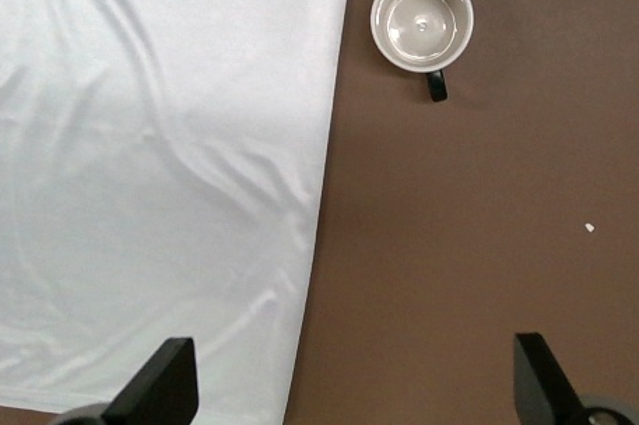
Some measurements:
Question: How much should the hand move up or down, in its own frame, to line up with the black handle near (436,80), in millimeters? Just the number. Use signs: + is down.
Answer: -81

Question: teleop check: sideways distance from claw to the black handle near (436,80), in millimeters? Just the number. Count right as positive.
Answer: 62

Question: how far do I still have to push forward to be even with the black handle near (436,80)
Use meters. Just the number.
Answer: 0.418

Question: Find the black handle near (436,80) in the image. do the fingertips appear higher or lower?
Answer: lower

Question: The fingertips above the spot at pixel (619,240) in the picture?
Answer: no

